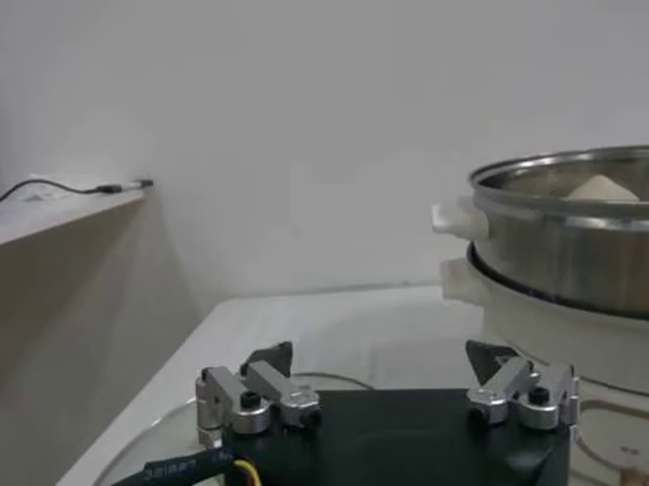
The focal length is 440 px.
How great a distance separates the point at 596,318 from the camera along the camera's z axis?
260 millimetres

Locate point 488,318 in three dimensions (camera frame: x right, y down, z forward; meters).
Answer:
(0.145, 0.067, 0.373)

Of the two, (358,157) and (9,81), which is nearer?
(358,157)

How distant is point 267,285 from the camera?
772 millimetres

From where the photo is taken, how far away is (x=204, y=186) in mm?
739

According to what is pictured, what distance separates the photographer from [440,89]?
2.091 feet

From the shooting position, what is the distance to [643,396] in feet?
0.856

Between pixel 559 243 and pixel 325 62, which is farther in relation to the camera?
pixel 325 62

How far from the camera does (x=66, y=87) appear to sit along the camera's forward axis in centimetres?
72.8

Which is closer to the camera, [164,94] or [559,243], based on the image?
[559,243]

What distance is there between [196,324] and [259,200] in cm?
26.7

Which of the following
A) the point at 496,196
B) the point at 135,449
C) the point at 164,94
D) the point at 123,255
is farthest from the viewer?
the point at 123,255

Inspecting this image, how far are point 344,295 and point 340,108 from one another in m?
0.299

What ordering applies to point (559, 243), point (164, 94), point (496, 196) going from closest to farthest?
point (559, 243) → point (496, 196) → point (164, 94)

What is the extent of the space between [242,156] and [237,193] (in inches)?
2.44

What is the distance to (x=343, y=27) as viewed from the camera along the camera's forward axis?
0.636 metres

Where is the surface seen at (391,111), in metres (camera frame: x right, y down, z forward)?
(0.104, -0.200, 0.658)

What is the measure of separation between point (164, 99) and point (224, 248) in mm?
257

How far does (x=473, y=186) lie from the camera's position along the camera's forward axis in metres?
0.351

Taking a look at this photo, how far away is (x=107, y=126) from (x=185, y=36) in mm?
197

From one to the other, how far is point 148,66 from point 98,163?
7.25 inches

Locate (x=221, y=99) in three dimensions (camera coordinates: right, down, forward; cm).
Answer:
(-16.0, -22.4, 69.5)

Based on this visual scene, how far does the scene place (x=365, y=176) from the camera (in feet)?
2.275
